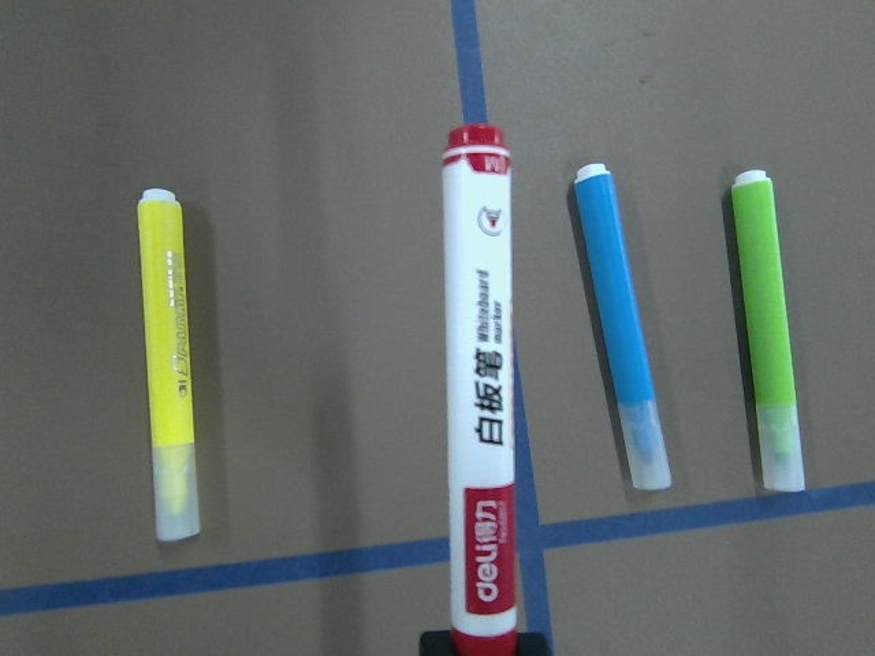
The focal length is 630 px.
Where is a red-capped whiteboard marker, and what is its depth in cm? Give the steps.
Position in the image: (477, 410)
Edge pixels: (448, 390), (513, 389)
Span in the image = √((513 − 448)² + (390 − 389)²) = 65 px
True span ≈ 1.4 cm
Depth = focal length × true span / span in the image = 630 × 1.4 / 65 = 13.6 cm
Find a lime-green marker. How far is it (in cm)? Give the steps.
Position in the image: (764, 330)
Edge pixels: (749, 170), (785, 491)
Span in the image = √((785 − 749)² + (491 − 170)²) = 323 px
True span ≈ 13.4 cm
Depth = focal length × true span / span in the image = 630 × 13.4 / 323 = 26.1 cm
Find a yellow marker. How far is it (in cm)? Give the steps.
Position in the image: (170, 356)
Edge pixels: (159, 188), (178, 540)
Span in the image = √((178 − 159)² + (540 − 188)²) = 353 px
True span ≈ 13.6 cm
Depth = focal length × true span / span in the image = 630 × 13.6 / 353 = 24.3 cm
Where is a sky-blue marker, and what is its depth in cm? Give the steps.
Position in the image: (617, 330)
Edge pixels: (589, 164), (653, 489)
Span in the image = √((653 − 589)² + (489 − 164)²) = 331 px
True span ≈ 13.5 cm
Depth = focal length × true span / span in the image = 630 × 13.5 / 331 = 25.7 cm
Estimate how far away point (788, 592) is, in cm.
27.0
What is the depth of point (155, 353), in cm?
24.1
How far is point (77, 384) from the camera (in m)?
0.249
